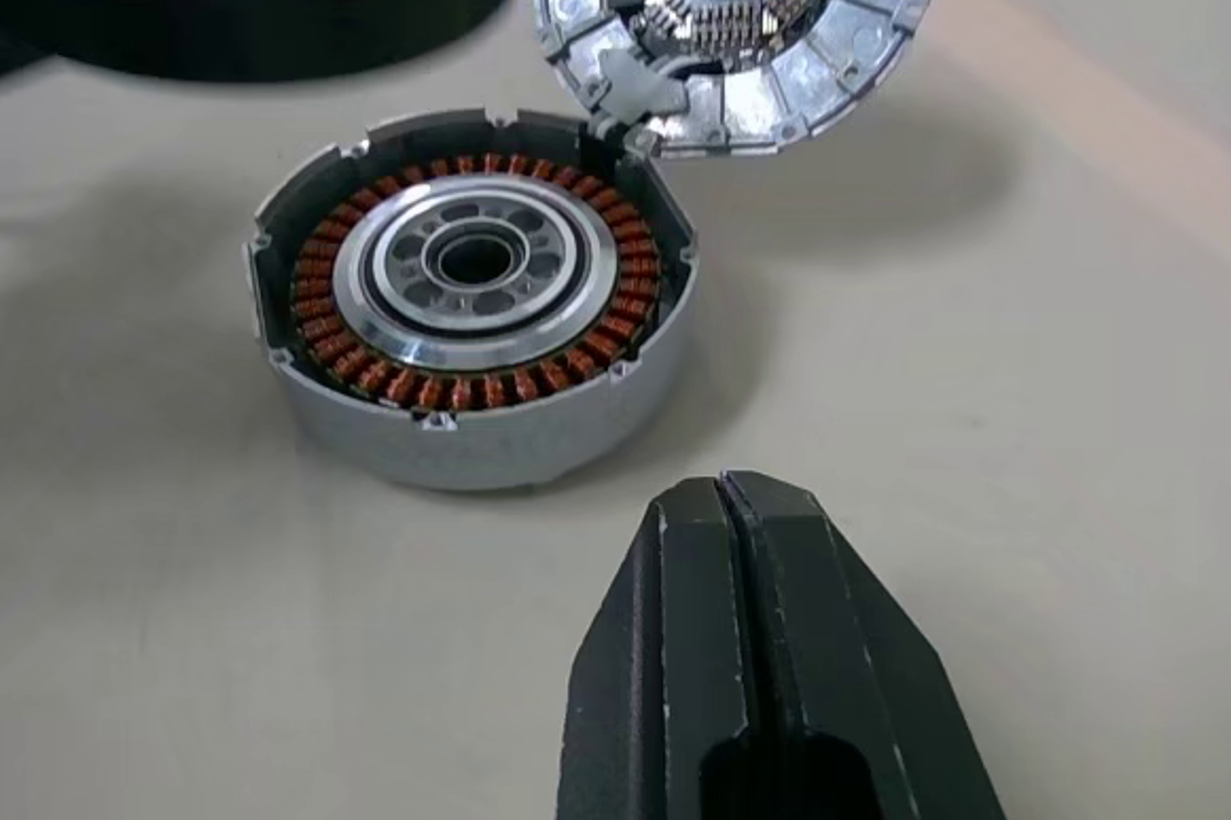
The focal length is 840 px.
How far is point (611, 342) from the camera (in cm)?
16.9
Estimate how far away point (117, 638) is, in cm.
15.6
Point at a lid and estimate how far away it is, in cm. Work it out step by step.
Position in the image: (715, 30)
Edges: (539, 30), (914, 30)
Apparent size = 914 - 539 = 375 px
Physical size ~ 8.5 cm
Depth = focal length * physical size / apparent size = 840 * 8.5 / 375 = 19.0 cm
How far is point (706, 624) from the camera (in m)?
0.07
